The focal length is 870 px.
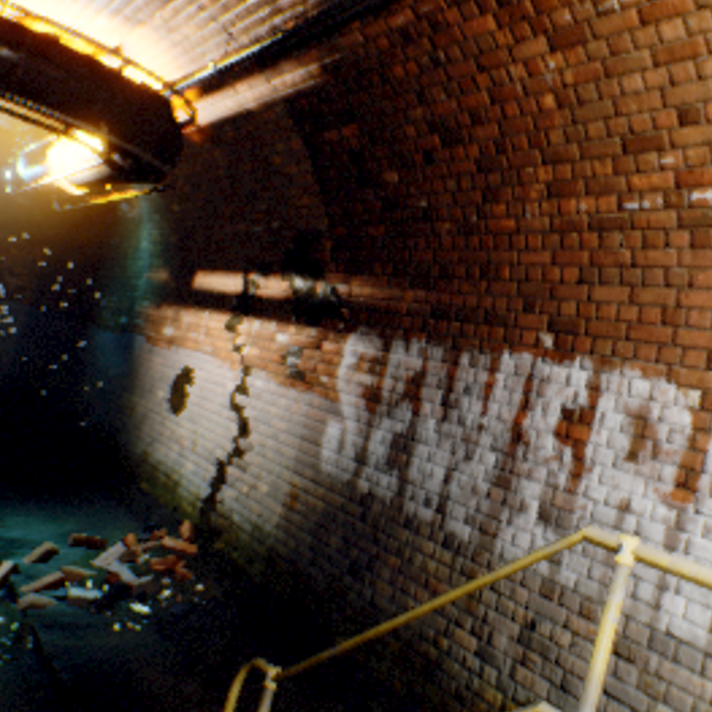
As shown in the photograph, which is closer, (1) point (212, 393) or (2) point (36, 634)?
(2) point (36, 634)

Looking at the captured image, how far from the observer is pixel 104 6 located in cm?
706

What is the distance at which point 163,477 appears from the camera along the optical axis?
9.92 m

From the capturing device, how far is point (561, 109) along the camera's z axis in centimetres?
438

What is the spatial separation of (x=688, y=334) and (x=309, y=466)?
381cm

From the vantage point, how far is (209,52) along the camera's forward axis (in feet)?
23.7

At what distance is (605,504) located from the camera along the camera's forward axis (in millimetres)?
4165

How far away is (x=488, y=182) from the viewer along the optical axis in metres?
5.15

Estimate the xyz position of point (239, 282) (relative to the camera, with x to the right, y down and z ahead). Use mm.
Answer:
(-1096, -732, 9137)

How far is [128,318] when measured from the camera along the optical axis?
42.3 ft

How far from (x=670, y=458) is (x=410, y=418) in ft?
7.59

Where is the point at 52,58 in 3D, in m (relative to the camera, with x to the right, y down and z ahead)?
(-1.75, -1.78, 5.61)

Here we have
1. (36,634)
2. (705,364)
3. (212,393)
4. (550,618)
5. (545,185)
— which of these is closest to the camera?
(705,364)

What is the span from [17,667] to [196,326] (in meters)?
4.51

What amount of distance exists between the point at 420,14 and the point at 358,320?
2.55 m

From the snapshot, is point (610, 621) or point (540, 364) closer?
point (610, 621)

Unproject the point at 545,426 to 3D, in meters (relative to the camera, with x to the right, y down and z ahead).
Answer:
(1.07, 0.39, 4.67)

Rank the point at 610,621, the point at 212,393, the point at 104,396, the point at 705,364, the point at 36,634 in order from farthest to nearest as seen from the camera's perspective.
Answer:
the point at 104,396 > the point at 212,393 > the point at 36,634 > the point at 705,364 > the point at 610,621

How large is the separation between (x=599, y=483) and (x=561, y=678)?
0.98m

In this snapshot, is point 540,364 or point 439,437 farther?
point 439,437

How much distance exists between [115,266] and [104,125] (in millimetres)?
8771

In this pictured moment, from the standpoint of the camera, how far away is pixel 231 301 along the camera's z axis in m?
9.30

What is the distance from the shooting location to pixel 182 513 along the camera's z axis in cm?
916
